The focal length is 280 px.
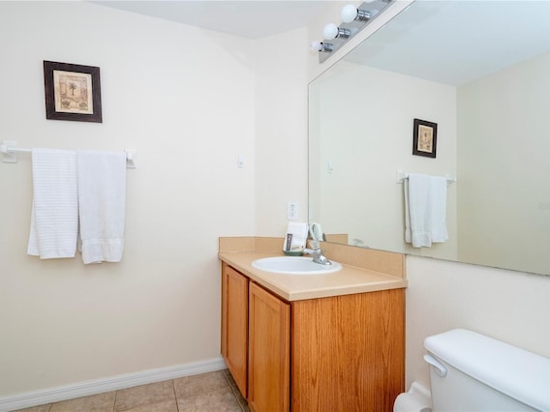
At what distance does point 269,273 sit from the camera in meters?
1.28

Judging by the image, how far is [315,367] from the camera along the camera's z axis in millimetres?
1014

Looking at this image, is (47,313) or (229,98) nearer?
(47,313)

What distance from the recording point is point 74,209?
1506mm

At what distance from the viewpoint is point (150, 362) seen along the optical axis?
68.7 inches

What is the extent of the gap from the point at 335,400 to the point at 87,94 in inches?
79.1

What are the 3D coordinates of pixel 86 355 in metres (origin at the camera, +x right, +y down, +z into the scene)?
(-1.12, 0.89, 1.60)

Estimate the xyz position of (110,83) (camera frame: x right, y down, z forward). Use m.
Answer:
(-1.02, -0.76, 1.68)

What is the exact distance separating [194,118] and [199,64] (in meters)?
0.38

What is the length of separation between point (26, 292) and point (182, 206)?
0.97m

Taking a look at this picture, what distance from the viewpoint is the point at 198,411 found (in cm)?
148

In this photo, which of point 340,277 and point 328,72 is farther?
point 328,72

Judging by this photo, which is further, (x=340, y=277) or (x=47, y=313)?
(x=47, y=313)

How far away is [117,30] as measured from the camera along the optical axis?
1.70 metres

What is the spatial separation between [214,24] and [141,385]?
7.86ft

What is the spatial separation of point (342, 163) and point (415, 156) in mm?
471

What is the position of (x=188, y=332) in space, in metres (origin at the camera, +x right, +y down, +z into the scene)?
(-0.59, 0.85, 1.85)

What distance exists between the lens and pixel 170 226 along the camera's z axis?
1.81 m

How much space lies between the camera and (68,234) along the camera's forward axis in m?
1.49

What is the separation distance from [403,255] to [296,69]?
1388 millimetres

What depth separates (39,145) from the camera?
1.52 m
